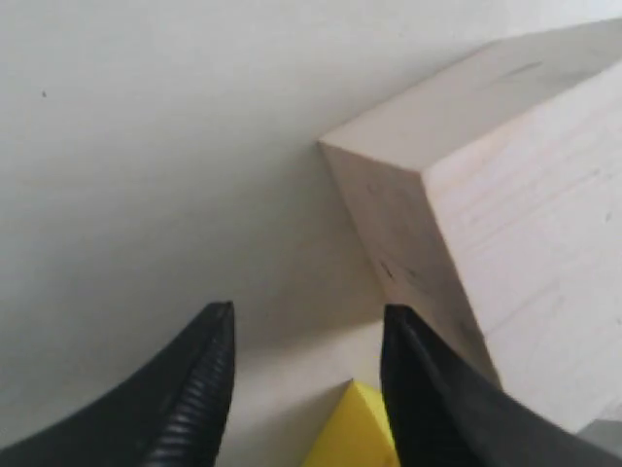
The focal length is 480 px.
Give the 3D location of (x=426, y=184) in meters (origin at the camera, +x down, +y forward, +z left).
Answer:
(-0.005, 0.093, -0.023)

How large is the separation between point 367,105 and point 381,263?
55 mm

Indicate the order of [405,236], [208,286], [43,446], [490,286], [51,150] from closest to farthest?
1. [43,446]
2. [490,286]
3. [405,236]
4. [51,150]
5. [208,286]

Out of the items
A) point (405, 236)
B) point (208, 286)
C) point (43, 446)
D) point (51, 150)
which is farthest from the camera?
point (208, 286)

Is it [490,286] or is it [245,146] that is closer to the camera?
[490,286]

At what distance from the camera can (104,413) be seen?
70mm

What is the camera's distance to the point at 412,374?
0.094 meters

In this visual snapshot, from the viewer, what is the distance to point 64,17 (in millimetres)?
139

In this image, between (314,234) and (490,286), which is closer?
(490,286)

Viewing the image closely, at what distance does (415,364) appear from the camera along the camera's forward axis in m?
0.092

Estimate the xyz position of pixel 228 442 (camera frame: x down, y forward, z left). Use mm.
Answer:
(87, 183, 30)

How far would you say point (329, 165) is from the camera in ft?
0.551

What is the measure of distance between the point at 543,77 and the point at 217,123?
95 mm

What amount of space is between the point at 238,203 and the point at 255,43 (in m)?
0.052

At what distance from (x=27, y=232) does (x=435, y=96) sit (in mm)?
130

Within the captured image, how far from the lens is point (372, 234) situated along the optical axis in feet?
0.512

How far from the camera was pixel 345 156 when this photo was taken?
0.460ft

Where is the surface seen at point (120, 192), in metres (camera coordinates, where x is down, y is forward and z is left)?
(-0.006, 0.153, 0.060)

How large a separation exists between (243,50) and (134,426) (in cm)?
11.9

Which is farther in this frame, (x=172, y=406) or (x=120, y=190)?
(x=120, y=190)

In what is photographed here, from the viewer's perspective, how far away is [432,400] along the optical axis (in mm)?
82

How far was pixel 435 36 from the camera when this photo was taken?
0.168 meters

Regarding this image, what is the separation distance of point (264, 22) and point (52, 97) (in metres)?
0.068
